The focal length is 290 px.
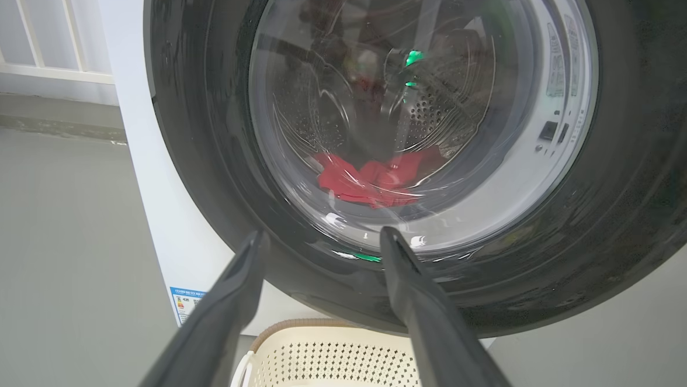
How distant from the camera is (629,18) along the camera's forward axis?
0.718 feet

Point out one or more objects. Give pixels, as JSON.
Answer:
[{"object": "drum", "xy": [368, 178]}]

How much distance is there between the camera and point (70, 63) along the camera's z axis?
2.753 ft

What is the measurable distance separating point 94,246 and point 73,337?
204mm

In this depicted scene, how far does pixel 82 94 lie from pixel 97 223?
2.046ft

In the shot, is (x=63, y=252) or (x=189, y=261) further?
(x=63, y=252)

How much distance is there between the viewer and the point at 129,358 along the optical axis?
42.5 cm

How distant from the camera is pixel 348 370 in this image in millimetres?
466

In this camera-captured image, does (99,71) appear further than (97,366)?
Yes

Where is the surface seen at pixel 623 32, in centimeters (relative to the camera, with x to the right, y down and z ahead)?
(22.7, -13.1, 22.6)

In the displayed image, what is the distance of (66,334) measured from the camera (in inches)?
16.88

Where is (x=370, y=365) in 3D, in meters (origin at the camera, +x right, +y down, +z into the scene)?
(0.042, 0.272, 0.462)

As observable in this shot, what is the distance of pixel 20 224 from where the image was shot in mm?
569

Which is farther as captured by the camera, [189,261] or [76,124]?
[76,124]

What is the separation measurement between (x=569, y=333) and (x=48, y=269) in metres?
1.070

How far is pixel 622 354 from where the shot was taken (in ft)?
2.013

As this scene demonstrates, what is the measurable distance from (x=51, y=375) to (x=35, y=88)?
3.414 ft

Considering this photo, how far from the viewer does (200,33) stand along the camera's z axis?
0.221 meters
